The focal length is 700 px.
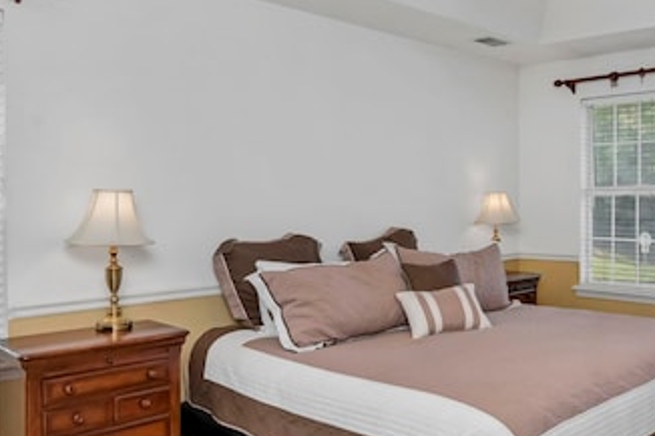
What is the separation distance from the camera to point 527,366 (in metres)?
2.73

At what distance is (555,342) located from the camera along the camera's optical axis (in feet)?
10.3

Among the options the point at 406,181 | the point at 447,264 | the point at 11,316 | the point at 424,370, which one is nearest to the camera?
the point at 424,370

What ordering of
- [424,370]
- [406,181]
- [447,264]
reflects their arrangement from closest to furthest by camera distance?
[424,370] < [447,264] < [406,181]

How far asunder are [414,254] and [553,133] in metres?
2.11

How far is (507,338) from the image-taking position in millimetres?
3274

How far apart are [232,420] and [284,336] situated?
446mm

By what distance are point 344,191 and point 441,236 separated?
976 mm

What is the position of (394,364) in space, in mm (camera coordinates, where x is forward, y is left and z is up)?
(2876, -282, -605)

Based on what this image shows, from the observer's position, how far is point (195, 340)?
12.7ft

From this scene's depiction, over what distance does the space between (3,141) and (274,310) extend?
1.36 metres

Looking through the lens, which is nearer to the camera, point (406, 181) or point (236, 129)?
point (236, 129)

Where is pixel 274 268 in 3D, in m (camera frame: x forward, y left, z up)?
(3.70, 0.26, -0.26)

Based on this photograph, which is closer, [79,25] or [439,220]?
[79,25]

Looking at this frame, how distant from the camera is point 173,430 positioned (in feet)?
10.4

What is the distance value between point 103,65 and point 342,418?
2.03m

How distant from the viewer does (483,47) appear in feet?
16.7

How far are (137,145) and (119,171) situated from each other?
16 centimetres

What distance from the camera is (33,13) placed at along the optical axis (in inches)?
133

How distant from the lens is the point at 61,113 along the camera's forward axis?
343 centimetres

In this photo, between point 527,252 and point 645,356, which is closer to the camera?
point 645,356

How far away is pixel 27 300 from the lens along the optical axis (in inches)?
131

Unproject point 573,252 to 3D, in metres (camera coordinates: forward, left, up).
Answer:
(5.35, -1.95, -0.27)
